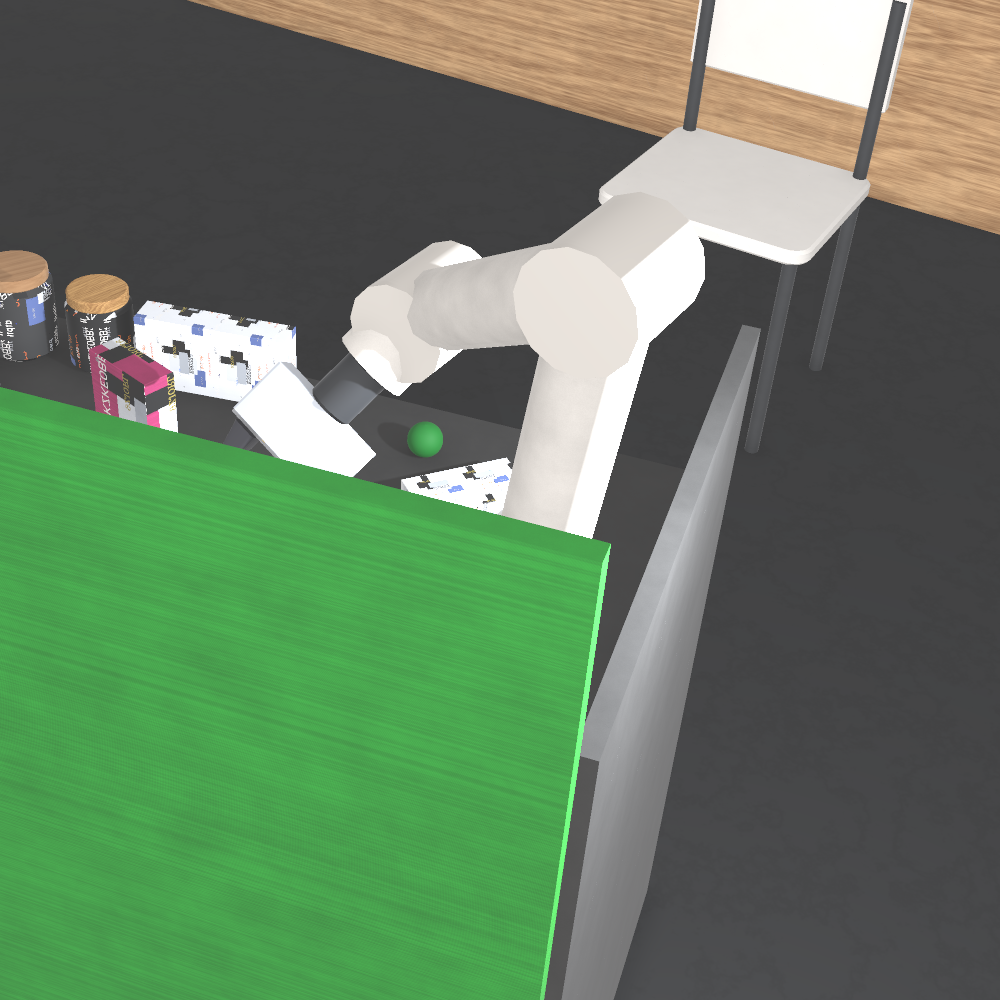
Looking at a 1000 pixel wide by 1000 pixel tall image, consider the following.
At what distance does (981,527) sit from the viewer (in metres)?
2.903

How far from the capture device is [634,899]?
190.8 cm

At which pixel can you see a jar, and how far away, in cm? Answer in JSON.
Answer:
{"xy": [97, 315], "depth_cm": 172.4}

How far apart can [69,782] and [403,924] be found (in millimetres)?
291

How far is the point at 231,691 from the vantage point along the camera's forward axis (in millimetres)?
1073

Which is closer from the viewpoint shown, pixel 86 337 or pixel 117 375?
pixel 117 375

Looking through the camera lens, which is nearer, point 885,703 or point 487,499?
point 487,499

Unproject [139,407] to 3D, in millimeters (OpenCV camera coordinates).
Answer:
(-358, -92, 1488)

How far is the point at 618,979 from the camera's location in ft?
6.570

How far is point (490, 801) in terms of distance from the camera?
1053 mm

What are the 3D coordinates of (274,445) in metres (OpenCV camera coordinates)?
(-0.199, -0.048, 1.320)

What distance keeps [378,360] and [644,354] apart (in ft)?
1.087

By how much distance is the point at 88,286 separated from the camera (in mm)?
1743

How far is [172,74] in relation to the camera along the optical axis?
4.388 metres

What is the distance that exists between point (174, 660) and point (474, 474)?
594mm

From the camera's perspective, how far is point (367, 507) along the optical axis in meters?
0.932

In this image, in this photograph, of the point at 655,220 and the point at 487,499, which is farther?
the point at 487,499

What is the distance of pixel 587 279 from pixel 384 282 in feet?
1.155
